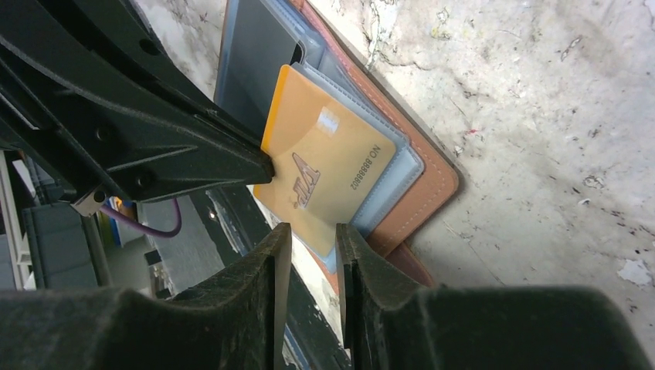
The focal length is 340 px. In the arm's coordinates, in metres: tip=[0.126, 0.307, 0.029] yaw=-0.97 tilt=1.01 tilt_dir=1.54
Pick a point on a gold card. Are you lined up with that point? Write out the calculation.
Gold card: pixel (330, 153)
Spot straight below the gripper: (327, 223)
Error right in the picture ≈ 0.007 m
Error up in the picture ≈ 0.034 m
Picture right, in the arm's axes = (cos(yaw), sin(yaw)) = (cos(-0.97), sin(-0.97)) = (0.565, -0.825)
Picture up, in the arm's axes = (-sin(yaw), cos(yaw)) = (0.825, 0.565)
Move = error right * picture right + error up * picture up = 0.007 * (0.565, -0.825) + 0.034 * (0.825, 0.565) = (0.032, 0.013) m
New position = tip + move = (0.126, 0.307) + (0.032, 0.013) = (0.158, 0.320) m
Distance to move = sqrt(0.032^2 + 0.013^2) = 0.035 m
Lined up (within 0.02 m)? 0.035 >= 0.02, so no
